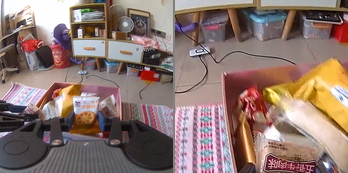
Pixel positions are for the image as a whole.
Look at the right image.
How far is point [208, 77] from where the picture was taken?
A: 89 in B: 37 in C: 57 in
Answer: B: 37 in
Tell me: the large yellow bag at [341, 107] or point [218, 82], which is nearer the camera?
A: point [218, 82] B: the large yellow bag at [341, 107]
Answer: B: the large yellow bag at [341, 107]
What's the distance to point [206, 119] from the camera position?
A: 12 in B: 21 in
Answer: A: 12 in
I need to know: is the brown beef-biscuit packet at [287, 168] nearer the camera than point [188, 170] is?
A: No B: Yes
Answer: B: Yes
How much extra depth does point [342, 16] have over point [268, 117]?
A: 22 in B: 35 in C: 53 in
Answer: B: 35 in
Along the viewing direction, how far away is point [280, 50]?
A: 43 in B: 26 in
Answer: A: 43 in
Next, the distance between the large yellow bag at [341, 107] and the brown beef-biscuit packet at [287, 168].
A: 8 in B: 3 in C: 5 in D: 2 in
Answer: B: 3 in
